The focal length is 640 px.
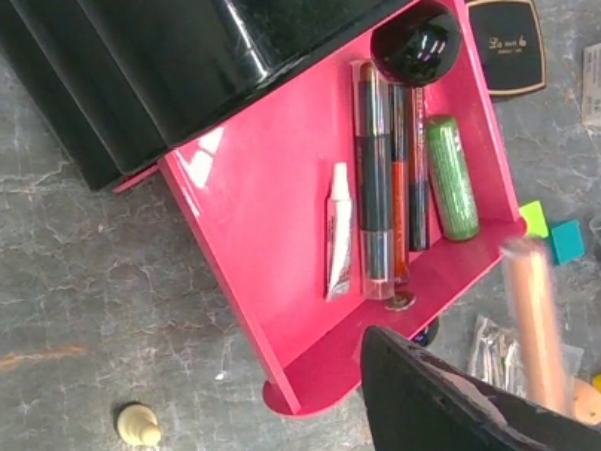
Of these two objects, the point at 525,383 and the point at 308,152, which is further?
the point at 308,152

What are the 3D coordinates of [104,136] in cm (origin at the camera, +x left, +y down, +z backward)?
(7.9, -3.6, -25.2)

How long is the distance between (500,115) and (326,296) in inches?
8.53

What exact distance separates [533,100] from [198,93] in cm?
36.6

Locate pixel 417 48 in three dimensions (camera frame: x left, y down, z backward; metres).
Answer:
(-0.038, -0.060, -0.235)

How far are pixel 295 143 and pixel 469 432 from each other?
23.2 centimetres

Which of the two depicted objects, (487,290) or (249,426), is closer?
(249,426)

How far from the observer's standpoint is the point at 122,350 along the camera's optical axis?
0.330 m

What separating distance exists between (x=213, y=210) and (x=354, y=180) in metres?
0.082

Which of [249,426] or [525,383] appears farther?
[249,426]

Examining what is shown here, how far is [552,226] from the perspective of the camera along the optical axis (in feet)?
1.513

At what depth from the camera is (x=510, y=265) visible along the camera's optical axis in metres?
0.215

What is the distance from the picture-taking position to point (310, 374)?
0.319 metres

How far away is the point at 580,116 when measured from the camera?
0.515 metres

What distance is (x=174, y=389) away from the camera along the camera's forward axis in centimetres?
34.3

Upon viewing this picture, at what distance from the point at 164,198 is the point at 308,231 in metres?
0.083

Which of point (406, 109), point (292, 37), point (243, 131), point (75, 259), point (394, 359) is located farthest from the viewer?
point (406, 109)

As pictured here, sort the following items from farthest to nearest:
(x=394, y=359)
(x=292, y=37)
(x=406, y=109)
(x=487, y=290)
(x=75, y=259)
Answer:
(x=487, y=290) → (x=406, y=109) → (x=75, y=259) → (x=292, y=37) → (x=394, y=359)

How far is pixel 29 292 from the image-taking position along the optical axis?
30.8cm

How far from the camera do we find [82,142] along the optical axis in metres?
0.289

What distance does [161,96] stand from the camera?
0.190 meters

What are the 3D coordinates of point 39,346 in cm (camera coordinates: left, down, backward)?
(13.3, 6.1, -30.8)

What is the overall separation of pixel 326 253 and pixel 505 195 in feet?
0.350
